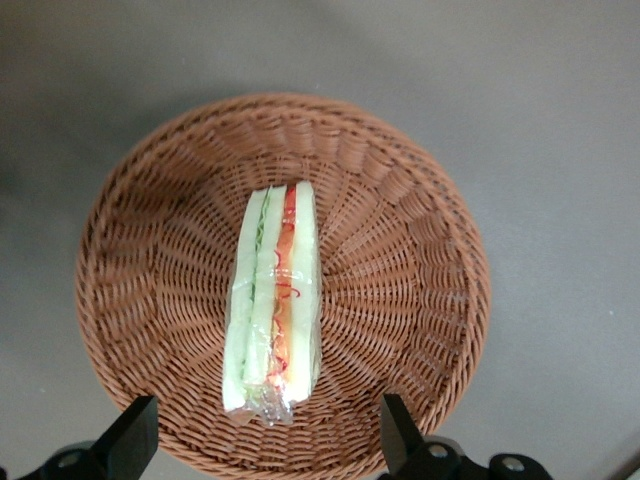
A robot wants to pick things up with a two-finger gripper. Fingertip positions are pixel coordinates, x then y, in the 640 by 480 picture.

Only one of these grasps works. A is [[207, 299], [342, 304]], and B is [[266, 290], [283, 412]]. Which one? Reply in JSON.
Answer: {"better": "A", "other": "finger_hits_object"}

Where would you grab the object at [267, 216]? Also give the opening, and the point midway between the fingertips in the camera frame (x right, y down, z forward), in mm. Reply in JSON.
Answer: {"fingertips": [[211, 297], [337, 296]], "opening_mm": 83, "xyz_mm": [-31, 34, 255]}

